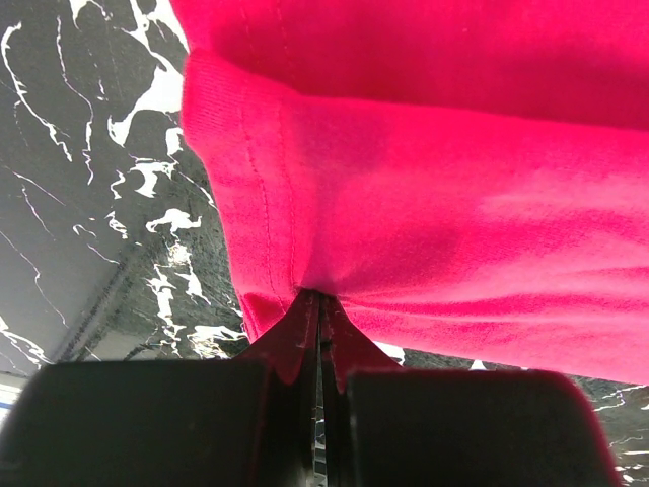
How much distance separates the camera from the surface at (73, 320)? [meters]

It's 0.211 meters away.

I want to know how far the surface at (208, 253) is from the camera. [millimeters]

Approximately 147 millimeters.

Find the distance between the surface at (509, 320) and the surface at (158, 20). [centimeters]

My estimate is 13.8 centimeters.

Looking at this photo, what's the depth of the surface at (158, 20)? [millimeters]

Roughly 86 millimeters from the viewpoint.

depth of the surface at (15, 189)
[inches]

The surface at (15, 189) sits about 5.4 inches away.

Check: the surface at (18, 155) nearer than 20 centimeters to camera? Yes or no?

Yes.

